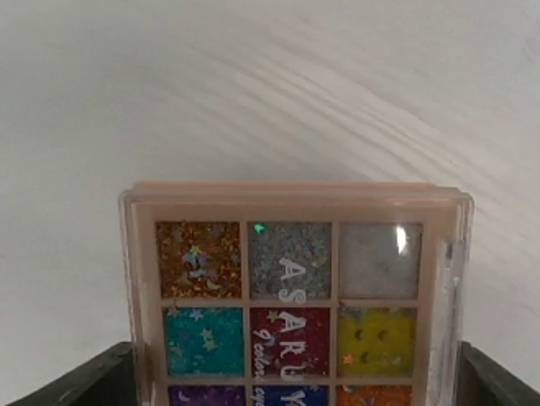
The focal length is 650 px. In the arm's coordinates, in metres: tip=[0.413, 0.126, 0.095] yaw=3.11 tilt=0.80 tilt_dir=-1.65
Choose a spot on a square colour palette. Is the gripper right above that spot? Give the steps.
Square colour palette: pixel (296, 337)
Going straight down, the gripper lands at: (298, 354)
Gap right in the image ≈ 0.000 m
Gap up in the image ≈ 0.004 m
Image right, in the arm's axes = (cos(yaw), sin(yaw)) = (cos(3.11), sin(3.11)) = (-1.000, 0.032)
Image up, in the arm's axes = (-sin(yaw), cos(yaw)) = (-0.032, -1.000)
Move = gap right · image right + gap up · image up = 0.000 · (-1.000, 0.032) + 0.004 · (-0.032, -1.000) = (0.000, -0.004) m
New position = tip + move = (0.413, 0.126) + (0.000, -0.004) = (0.413, 0.122) m
Length of the move = √(0.000² + (-0.004)²) = 0.004 m
Lined up (within 0.02 m)? 0.004 < 0.02, so yes
